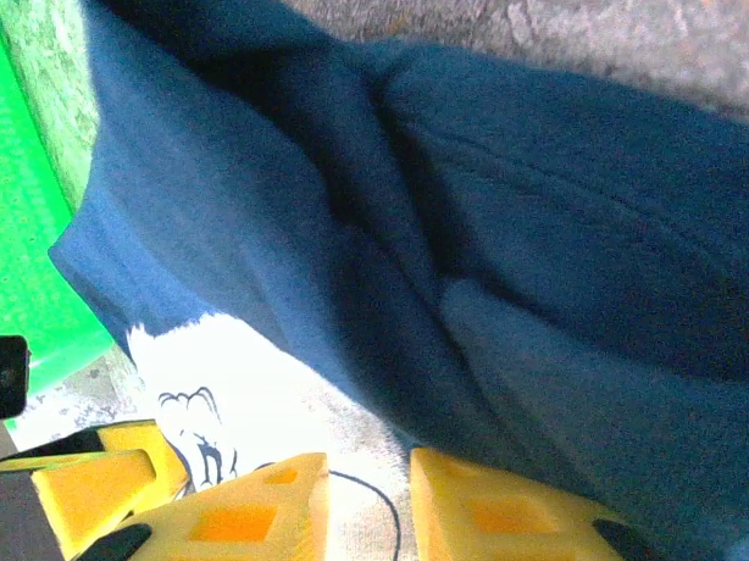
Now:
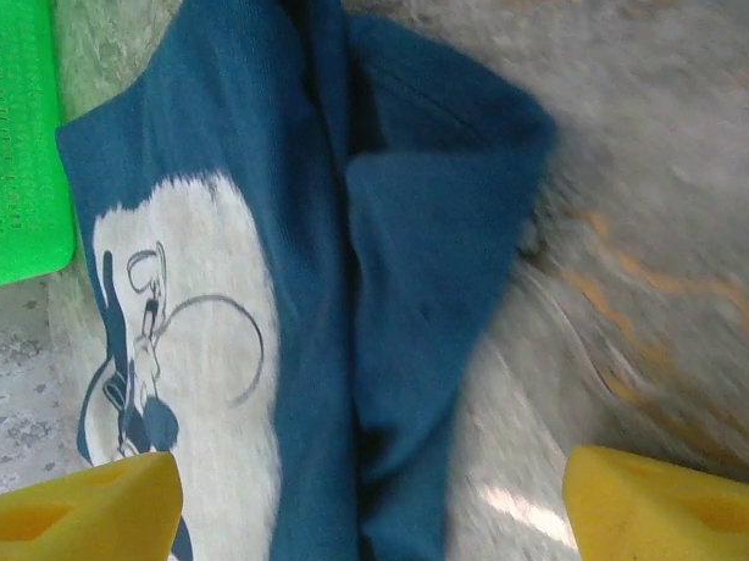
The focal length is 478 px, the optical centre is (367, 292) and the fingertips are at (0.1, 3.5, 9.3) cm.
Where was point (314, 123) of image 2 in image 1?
[368, 247]
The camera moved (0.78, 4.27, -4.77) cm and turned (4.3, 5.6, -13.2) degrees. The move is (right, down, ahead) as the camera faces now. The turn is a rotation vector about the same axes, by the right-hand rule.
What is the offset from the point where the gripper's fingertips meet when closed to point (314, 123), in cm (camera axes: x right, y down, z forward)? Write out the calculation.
Same point in image 1: (368, 247)
Lens distortion: small
Without the rotation = (368, 247) rotated by (-4.3, -5.6, 13.2) degrees = (328, 279)
Disparity in y = 279 - 123 = 156 px
Pixels from centre = 279 - 292 = -13 px
Depth = (focal length · move down - pixels from centre · move ahead) / disparity = (478 · 4.27 - (-13) · (-4.77)) / 156 = (2041.06 - 62.01) / 156 = 1979.05 / 156 = 12.7 cm
Right of the camera = (x - centre x) · depth / focal length = (314 - 367) · 12.7 / 478 = -1.4 cm
Down from the camera = (y - centre y) · depth / focal length = (123 - 292) · 12.7 / 478 = -4.5 cm
Offset = (right, down, depth) - fingertips = (-1.4, -4.5, 12.7) - (0.1, 3.5, 9.3) = (-1.5, -8.0, 3.4) cm
Between the fingers? no
